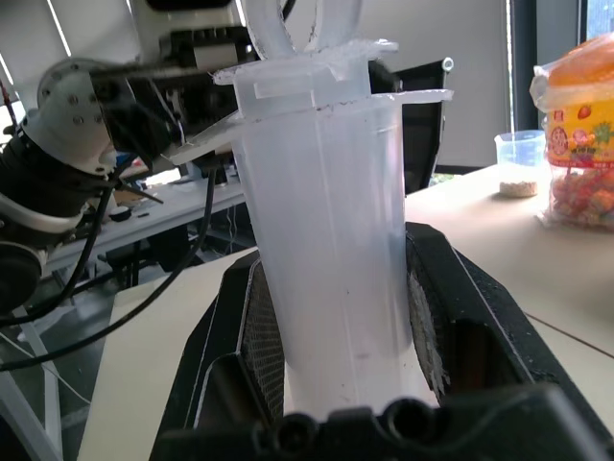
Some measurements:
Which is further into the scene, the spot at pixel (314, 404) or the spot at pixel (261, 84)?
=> The spot at pixel (314, 404).
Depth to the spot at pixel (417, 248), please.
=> 7.8 cm.
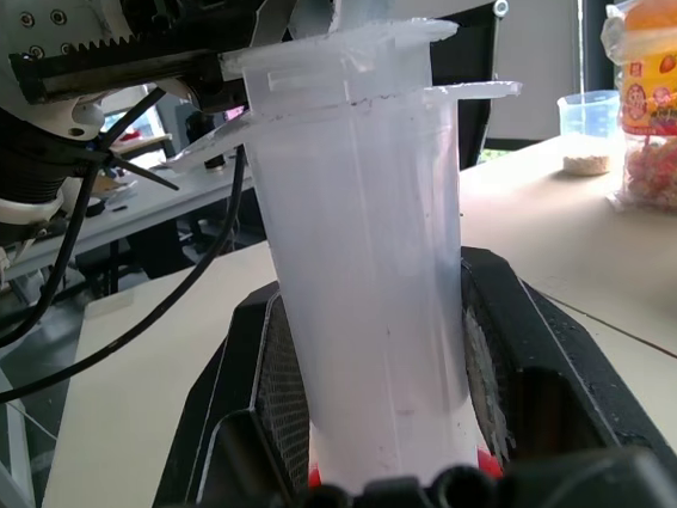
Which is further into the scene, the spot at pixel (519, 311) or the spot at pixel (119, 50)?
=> The spot at pixel (119, 50).
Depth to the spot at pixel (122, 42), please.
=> 10.1 cm.
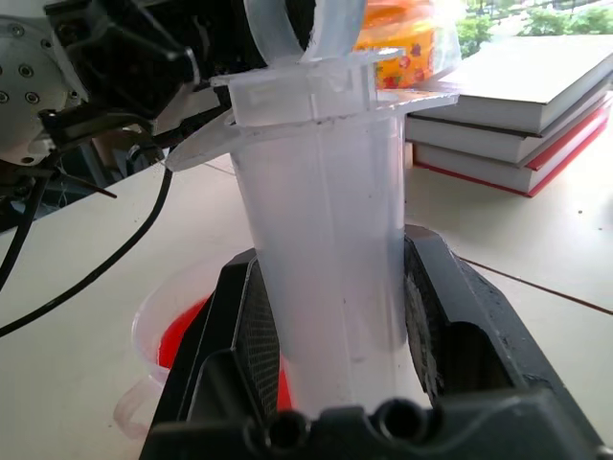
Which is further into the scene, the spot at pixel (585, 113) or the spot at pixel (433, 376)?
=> The spot at pixel (585, 113).
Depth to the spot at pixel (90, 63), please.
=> 10.8 cm.
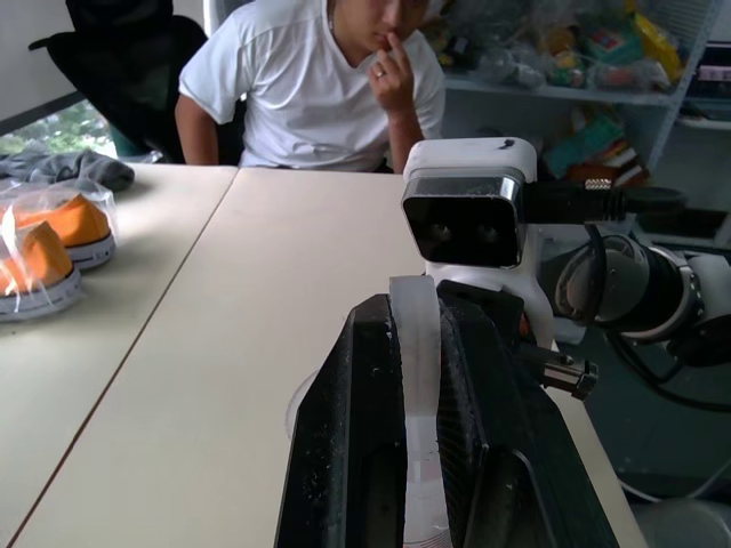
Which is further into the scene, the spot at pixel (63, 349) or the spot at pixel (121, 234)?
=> The spot at pixel (121, 234).
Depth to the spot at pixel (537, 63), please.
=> 144.4 cm.
